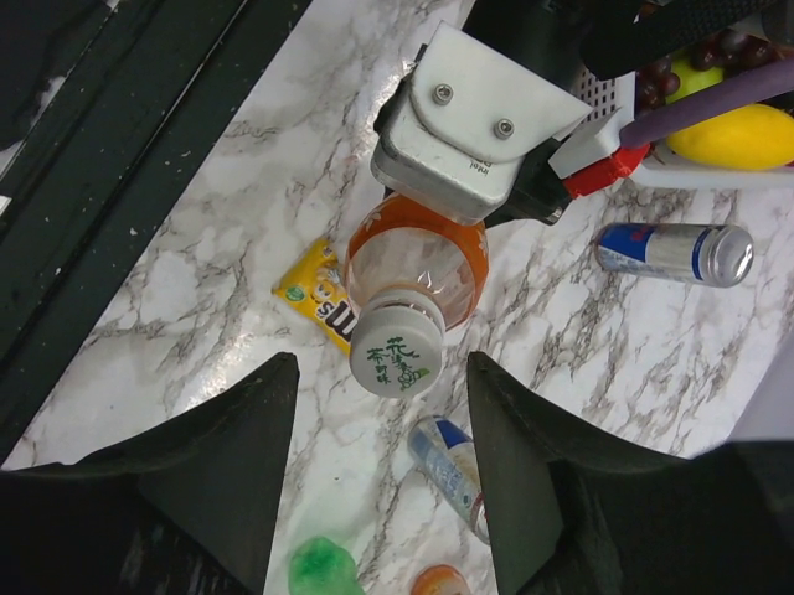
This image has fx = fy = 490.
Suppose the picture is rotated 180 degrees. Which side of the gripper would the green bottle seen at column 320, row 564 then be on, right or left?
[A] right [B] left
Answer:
A
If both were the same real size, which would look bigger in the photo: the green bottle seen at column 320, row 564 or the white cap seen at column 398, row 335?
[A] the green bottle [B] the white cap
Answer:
B
